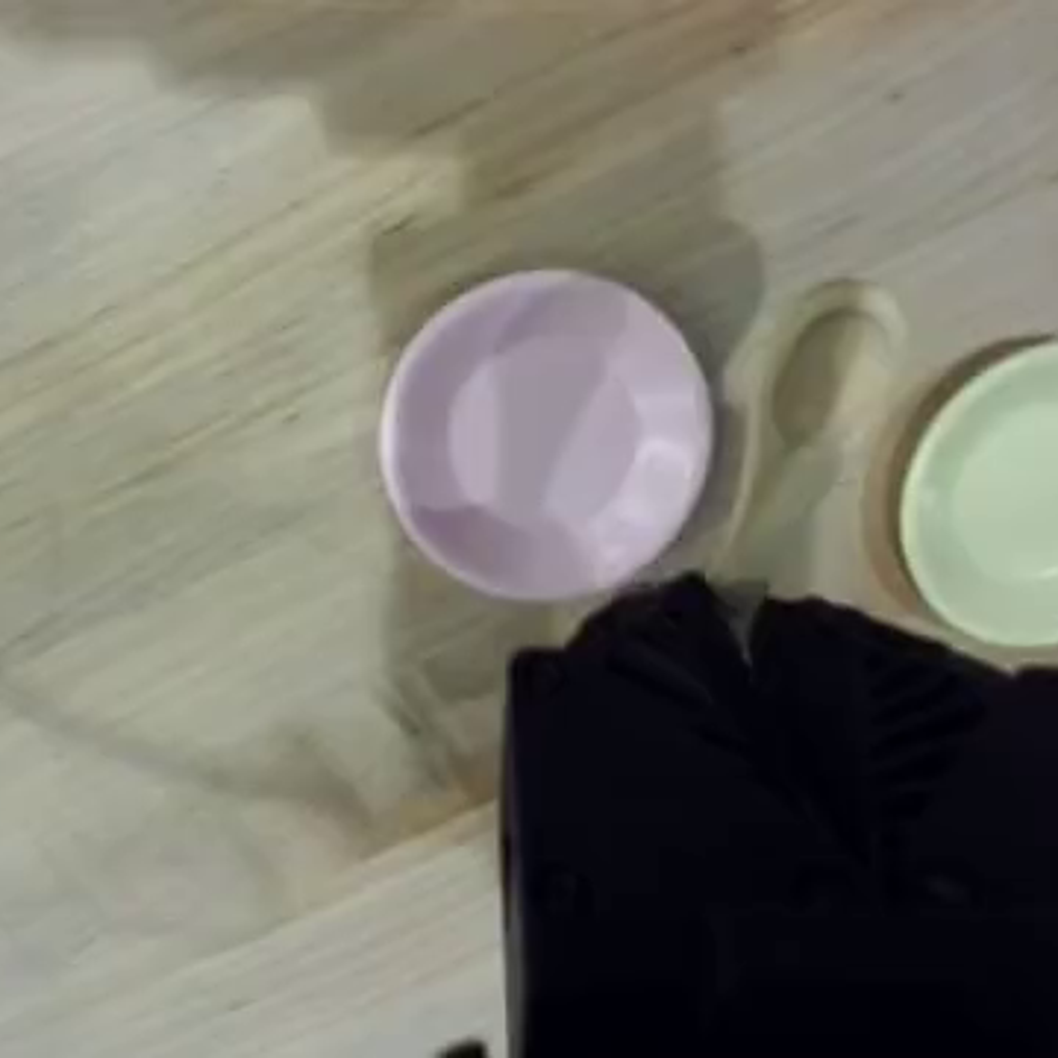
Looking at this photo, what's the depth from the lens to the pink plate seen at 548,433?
around 25.9 centimetres
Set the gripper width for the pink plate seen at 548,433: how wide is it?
around 8.0 centimetres
